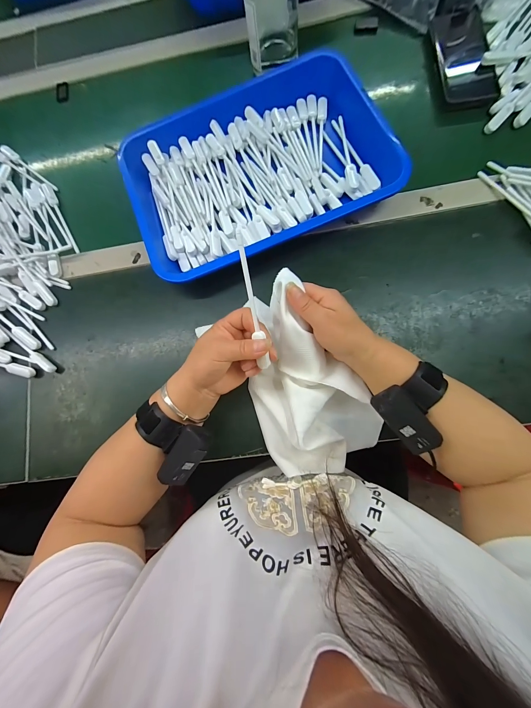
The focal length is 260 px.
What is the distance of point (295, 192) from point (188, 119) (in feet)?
0.684

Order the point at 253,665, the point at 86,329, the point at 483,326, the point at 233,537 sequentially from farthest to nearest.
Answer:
the point at 86,329 → the point at 483,326 → the point at 233,537 → the point at 253,665

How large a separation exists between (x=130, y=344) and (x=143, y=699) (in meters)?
0.340

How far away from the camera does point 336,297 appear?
292 millimetres

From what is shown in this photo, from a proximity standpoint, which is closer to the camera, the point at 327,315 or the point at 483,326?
the point at 327,315

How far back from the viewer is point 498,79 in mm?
387

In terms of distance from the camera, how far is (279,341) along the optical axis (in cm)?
31.2

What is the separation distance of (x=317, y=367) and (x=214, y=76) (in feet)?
1.984

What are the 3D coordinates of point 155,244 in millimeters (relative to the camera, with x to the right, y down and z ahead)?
(-155, -154, 368)

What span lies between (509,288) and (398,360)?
0.217 meters

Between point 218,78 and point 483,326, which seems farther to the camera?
point 218,78

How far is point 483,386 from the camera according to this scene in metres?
0.335

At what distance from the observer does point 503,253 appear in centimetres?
35.6

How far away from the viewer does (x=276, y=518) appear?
0.887 ft

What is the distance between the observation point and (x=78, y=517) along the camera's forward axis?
278 mm

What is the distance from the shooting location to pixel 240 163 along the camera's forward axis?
0.401 metres

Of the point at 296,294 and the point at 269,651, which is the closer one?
the point at 269,651

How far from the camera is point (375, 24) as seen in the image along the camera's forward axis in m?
0.434

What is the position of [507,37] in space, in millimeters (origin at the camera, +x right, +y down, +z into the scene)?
(371, -486, 401)

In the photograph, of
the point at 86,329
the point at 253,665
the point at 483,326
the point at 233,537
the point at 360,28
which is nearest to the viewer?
the point at 253,665

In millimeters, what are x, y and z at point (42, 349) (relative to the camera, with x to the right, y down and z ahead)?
(-335, -6, 393)

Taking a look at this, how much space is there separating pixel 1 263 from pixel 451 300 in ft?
2.169

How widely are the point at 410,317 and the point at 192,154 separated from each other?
1.332 ft
